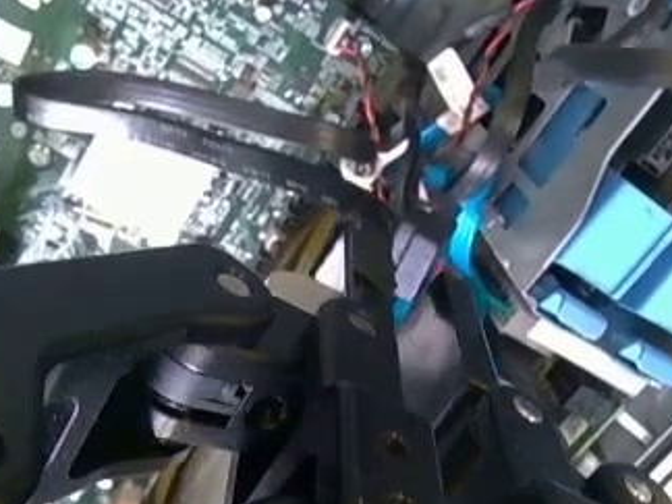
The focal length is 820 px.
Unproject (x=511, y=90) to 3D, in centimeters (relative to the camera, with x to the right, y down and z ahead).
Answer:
(4.8, -4.4, 22.6)

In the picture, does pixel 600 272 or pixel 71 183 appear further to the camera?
pixel 71 183

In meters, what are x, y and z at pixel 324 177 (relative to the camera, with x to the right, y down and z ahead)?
(-0.002, -0.014, 0.163)

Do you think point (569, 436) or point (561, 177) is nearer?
point (561, 177)

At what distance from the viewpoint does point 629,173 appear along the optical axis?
20.9 cm

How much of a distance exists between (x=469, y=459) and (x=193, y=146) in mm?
93

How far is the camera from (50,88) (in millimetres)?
177

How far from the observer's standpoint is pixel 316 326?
113mm

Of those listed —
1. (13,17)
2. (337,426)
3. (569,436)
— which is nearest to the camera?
(337,426)

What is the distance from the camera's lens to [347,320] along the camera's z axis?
0.12 m

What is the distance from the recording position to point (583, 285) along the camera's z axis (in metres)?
0.22

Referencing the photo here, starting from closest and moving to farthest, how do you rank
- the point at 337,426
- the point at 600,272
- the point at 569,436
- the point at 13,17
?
the point at 337,426, the point at 600,272, the point at 569,436, the point at 13,17

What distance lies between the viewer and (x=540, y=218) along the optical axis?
0.726 ft

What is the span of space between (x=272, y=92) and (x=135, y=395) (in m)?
0.23

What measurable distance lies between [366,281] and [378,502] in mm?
57

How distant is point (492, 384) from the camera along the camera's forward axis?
0.400 feet

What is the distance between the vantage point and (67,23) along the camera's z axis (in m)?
0.30

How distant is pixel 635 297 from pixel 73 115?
0.15 metres

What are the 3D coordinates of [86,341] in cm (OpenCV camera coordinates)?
(-2.6, 0.9, 8.7)

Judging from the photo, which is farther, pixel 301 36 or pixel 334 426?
pixel 301 36

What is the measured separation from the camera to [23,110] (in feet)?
0.58

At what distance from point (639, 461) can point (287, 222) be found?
167 millimetres
